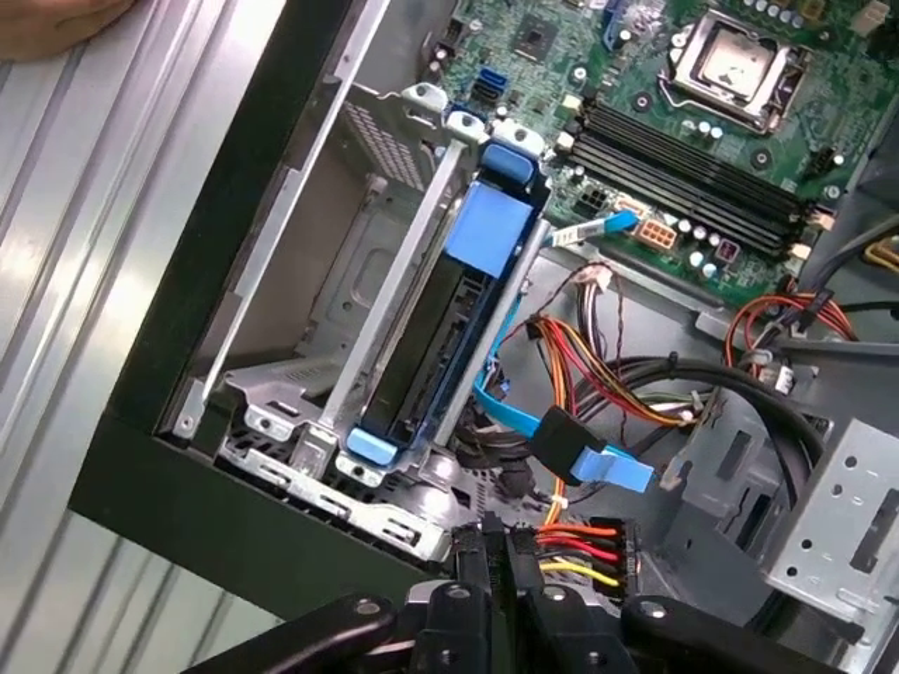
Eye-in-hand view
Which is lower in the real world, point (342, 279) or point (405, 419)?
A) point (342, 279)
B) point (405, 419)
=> A
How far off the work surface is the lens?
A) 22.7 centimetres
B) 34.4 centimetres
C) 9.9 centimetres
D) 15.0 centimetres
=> B
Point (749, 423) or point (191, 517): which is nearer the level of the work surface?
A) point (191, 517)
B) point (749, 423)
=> B
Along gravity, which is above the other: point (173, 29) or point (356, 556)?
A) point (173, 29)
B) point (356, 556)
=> B
